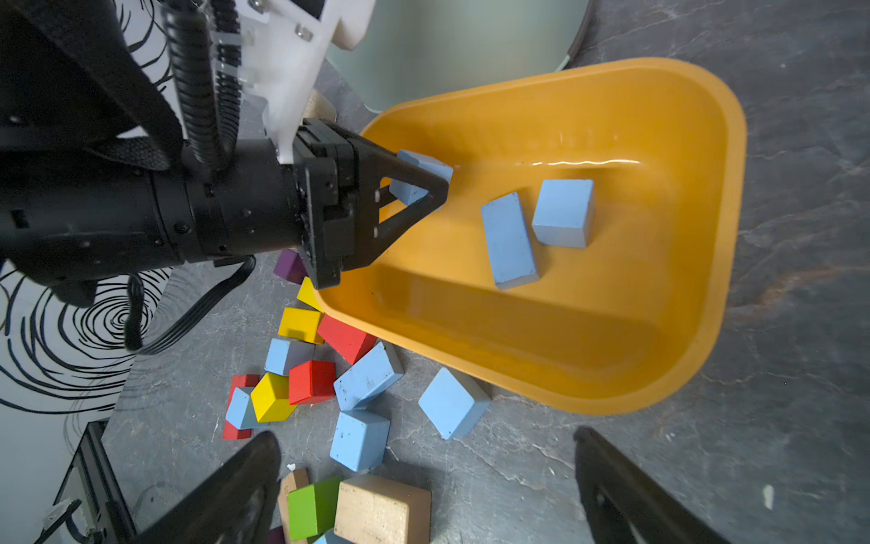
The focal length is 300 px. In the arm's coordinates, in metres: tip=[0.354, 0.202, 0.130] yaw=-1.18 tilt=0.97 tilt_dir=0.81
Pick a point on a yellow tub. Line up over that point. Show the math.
Yellow tub: at (596, 338)
Going straight down, the gripper lands at: (525, 425)
Gap right in the picture ≈ 0.049 m
Gap up in the picture ≈ 0.045 m
Picture right, in the arm's axes = (cos(yaw), sin(yaw)) = (cos(-1.18), sin(-1.18)) = (0.381, -0.925)
Picture up, in the arm's axes = (-sin(yaw), cos(yaw)) = (0.925, 0.381)
Move = gap right · picture right + gap up · picture up = 0.049 · (0.381, -0.925) + 0.045 · (0.925, 0.381) = (0.060, -0.028) m
New position = tip + move = (0.354, 0.202) + (0.060, -0.028) = (0.414, 0.174) m
Distance to move = √(0.060² + (-0.028)²) = 0.066 m
Already lined up (within 0.02 m)? 0.066 ≥ 0.02, so no
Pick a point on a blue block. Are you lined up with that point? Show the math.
Blue block: at (509, 244)
Going straight down, the gripper lands at: (525, 425)
Gap right in the picture ≈ 0.007 m (measured in the arm's xy plane; from this camera angle, the point appears left of the landing spot)
Gap up in the picture ≈ 0.106 m
Picture right, in the arm's axes = (cos(yaw), sin(yaw)) = (cos(-1.18), sin(-1.18)) = (0.381, -0.925)
Picture up, in the arm's axes = (-sin(yaw), cos(yaw)) = (0.925, 0.381)
Move = gap right · picture right + gap up · picture up = 0.007 · (0.381, -0.925) + 0.106 · (0.925, 0.381) = (0.101, 0.034) m
New position = tip + move = (0.354, 0.202) + (0.101, 0.034) = (0.455, 0.236) m
Distance to move = √(0.101² + 0.034²) = 0.107 m
Lined up (within 0.02 m)? 0.107 ≥ 0.02, so no
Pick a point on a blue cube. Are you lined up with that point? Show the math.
Blue cube: at (376, 371)
Going straight down, the gripper lands at: (525, 425)
Gap right in the picture ≈ -0.110 m
Gap up in the picture ≈ 0.035 m
Picture right, in the arm's axes = (cos(yaw), sin(yaw)) = (cos(-1.18), sin(-1.18)) = (0.381, -0.925)
Picture up, in the arm's axes = (-sin(yaw), cos(yaw)) = (0.925, 0.381)
Move = gap right · picture right + gap up · picture up = -0.110 · (0.381, -0.925) + 0.035 · (0.925, 0.381) = (-0.010, 0.115) m
New position = tip + move = (0.354, 0.202) + (-0.010, 0.115) = (0.344, 0.317) m
Distance to move = √((-0.010)² + 0.115²) = 0.115 m
Lined up (within 0.02 m)? 0.115 ≥ 0.02, so no
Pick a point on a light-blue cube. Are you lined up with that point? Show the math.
Light-blue cube: at (566, 205)
Going straight down, the gripper lands at: (525, 425)
Gap right in the picture ≈ 0.047 m
Gap up in the picture ≈ 0.115 m
Picture right, in the arm's axes = (cos(yaw), sin(yaw)) = (cos(-1.18), sin(-1.18)) = (0.381, -0.925)
Picture up, in the arm's axes = (-sin(yaw), cos(yaw)) = (0.925, 0.381)
Move = gap right · picture right + gap up · picture up = 0.047 · (0.381, -0.925) + 0.115 · (0.925, 0.381) = (0.124, 0.000) m
New position = tip + move = (0.354, 0.202) + (0.124, 0.000) = (0.478, 0.202) m
Distance to move = √(0.124² + 0.000²) = 0.124 m
Lined up (within 0.02 m)? 0.124 ≥ 0.02, so no
